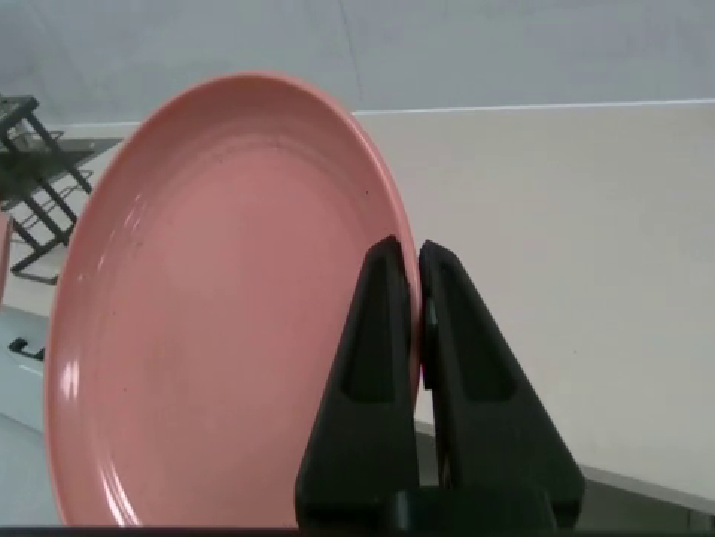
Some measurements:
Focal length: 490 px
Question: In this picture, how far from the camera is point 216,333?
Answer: Maybe 16.7 cm.

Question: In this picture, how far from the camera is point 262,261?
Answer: Maybe 16.0 cm.

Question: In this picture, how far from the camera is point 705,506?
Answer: Maybe 28.8 cm.

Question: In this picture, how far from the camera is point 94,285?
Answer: Maybe 19.1 cm.

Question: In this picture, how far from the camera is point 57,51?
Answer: Maybe 109.0 cm.

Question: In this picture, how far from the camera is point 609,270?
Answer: Maybe 42.9 cm.

